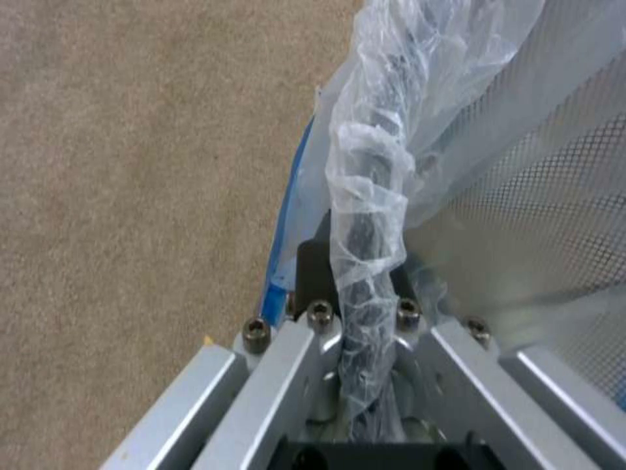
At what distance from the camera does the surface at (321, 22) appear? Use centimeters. 46.0 centimeters
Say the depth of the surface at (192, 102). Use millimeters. 393 millimeters
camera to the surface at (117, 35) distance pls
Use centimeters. 38.9 centimeters
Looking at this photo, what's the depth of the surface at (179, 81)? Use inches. 15.5 inches
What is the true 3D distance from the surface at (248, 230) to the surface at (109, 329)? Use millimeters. 164 millimeters
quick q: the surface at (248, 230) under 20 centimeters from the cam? no
